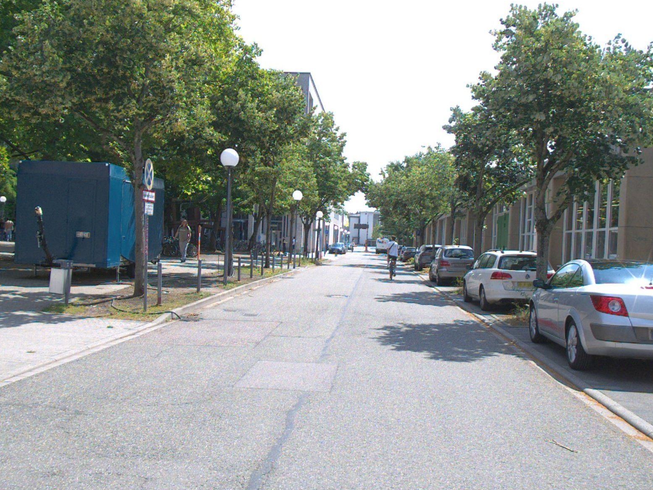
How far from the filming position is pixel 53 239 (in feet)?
57.5

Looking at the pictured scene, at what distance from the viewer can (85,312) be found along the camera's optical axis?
1314 cm

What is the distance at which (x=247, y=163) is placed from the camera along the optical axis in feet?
86.1

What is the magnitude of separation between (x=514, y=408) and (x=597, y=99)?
8.04m

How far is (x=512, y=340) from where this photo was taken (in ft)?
39.2

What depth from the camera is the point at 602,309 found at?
27.1ft

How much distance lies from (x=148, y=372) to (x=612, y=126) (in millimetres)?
9521

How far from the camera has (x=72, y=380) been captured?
24.1 feet

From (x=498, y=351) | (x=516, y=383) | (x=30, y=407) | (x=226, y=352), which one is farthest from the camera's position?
(x=498, y=351)

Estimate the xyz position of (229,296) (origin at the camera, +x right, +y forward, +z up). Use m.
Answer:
(-2.67, 18.55, -1.36)

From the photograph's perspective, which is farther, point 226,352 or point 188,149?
point 188,149

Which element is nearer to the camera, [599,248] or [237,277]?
[599,248]

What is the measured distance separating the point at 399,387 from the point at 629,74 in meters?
9.48

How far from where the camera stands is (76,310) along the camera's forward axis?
1312cm

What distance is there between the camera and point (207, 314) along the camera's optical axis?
569 inches

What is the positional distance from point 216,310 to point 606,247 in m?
12.2

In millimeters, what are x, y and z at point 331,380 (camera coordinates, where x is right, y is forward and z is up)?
(56, 7917, -1508)

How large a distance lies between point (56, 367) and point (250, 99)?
685 inches

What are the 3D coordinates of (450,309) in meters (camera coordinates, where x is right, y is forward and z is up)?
(3.23, 17.73, -1.60)

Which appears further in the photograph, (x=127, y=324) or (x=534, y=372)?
(x=127, y=324)

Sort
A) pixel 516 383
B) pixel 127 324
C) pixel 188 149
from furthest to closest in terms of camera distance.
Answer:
pixel 188 149
pixel 127 324
pixel 516 383

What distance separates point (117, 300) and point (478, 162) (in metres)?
13.3

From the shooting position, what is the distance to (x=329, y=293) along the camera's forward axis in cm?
2094
